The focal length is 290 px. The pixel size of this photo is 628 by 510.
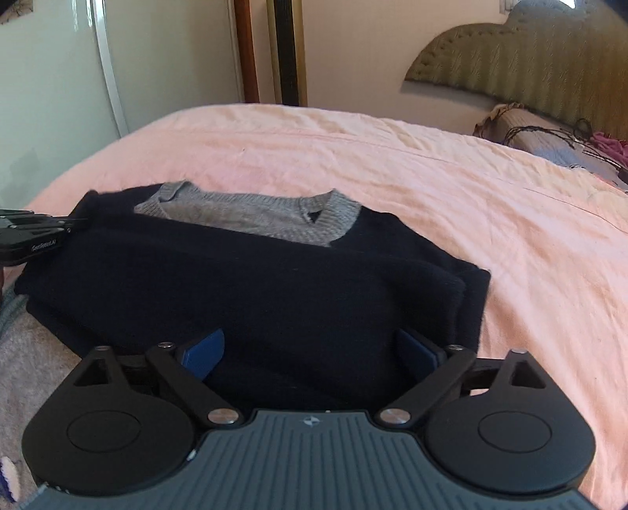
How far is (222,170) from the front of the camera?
0.315m

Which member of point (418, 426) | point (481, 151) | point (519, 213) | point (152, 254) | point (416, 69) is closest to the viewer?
point (418, 426)

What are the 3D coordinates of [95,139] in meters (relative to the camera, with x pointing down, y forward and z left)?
(-0.365, 0.626, 0.635)

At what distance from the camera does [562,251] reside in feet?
0.630

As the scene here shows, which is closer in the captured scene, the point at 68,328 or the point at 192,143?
the point at 68,328

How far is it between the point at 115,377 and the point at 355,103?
1322mm

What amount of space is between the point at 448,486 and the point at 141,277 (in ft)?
0.651

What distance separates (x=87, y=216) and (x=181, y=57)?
97.9 centimetres

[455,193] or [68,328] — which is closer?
[68,328]

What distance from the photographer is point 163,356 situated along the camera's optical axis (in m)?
0.081

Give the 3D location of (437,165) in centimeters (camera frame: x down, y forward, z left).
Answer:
(-11.5, 30.8, -14.8)

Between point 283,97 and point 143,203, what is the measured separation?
967mm

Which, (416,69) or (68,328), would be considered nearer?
(68,328)

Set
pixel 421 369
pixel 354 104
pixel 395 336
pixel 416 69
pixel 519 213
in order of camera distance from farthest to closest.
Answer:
pixel 354 104
pixel 416 69
pixel 519 213
pixel 395 336
pixel 421 369

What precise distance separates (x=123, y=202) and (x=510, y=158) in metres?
0.515

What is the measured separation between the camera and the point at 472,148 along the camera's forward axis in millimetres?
365

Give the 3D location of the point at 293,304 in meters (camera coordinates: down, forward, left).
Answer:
(0.021, 0.149, 0.010)

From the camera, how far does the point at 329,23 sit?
0.917 meters

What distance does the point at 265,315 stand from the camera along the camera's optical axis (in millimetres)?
146

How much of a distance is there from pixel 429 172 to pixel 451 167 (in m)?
0.040

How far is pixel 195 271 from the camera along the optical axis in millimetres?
174

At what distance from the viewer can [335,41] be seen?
966mm

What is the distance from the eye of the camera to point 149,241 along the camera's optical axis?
0.665 ft
